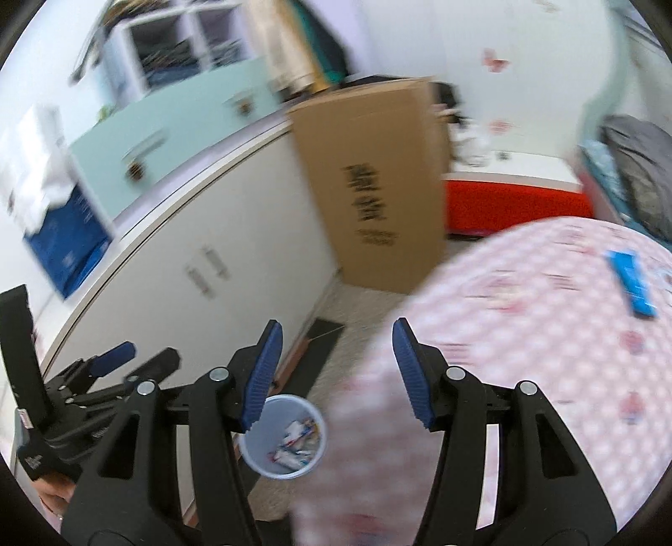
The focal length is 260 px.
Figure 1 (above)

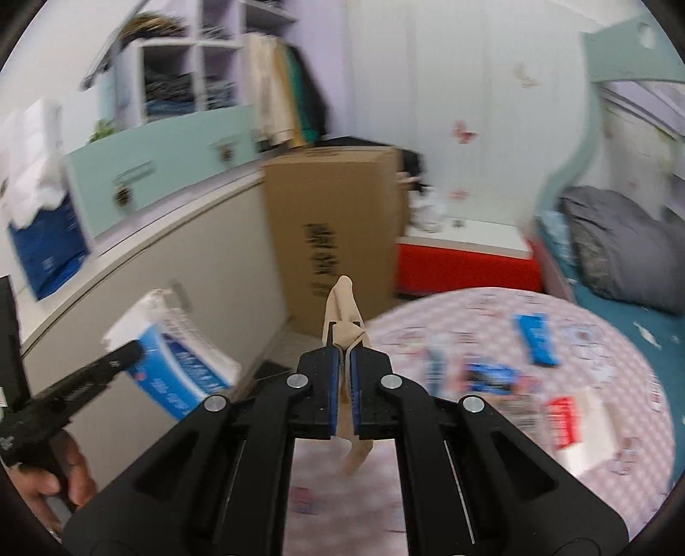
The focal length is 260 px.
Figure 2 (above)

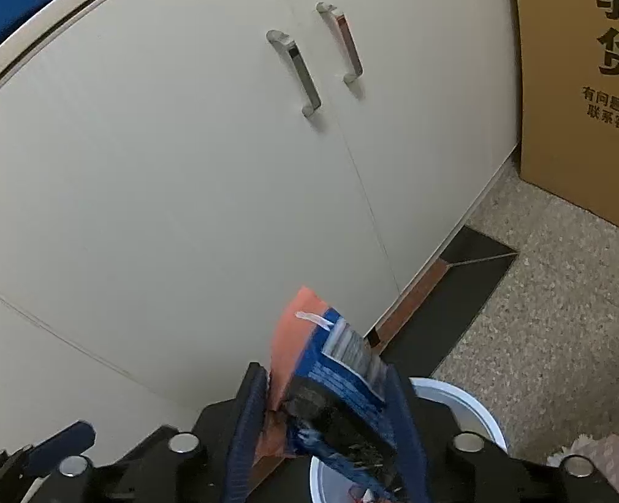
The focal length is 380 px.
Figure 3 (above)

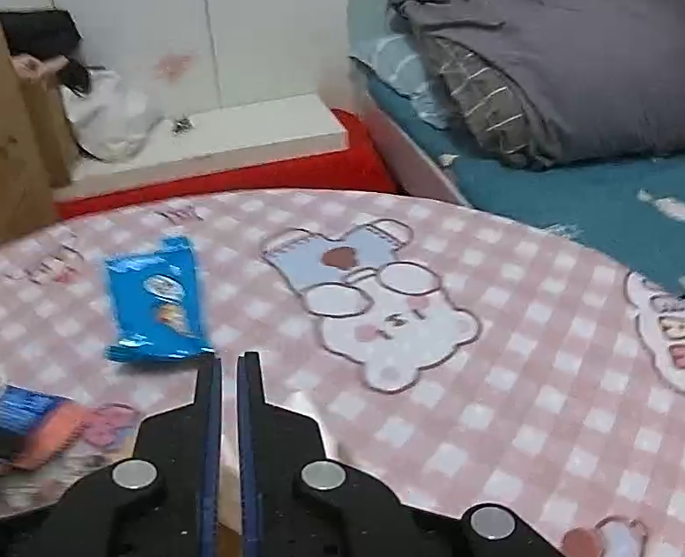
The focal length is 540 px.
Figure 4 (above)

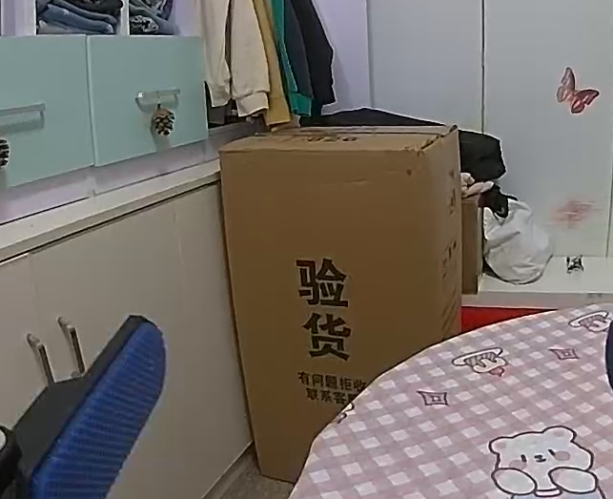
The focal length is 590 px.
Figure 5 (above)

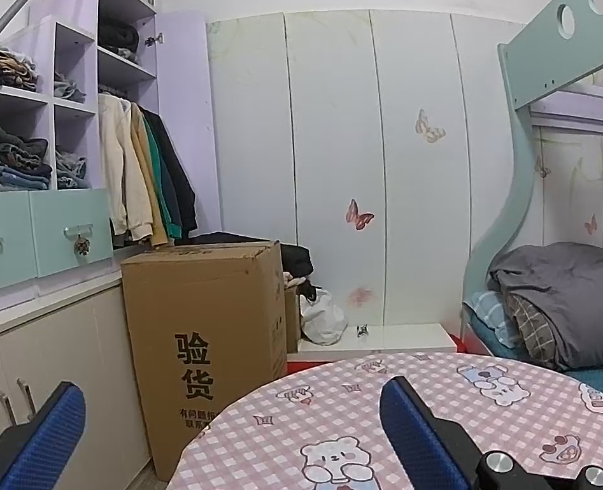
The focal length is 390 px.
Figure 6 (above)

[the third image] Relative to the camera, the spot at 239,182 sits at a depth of 14.6in.
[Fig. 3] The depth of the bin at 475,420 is 16.0in.
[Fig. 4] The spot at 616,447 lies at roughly 7.5in from the camera.
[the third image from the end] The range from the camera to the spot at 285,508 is 3.1in.
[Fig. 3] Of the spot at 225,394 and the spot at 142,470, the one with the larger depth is the spot at 225,394.
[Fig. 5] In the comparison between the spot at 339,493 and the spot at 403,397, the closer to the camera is the spot at 339,493.
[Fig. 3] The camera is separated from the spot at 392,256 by 25.2in.
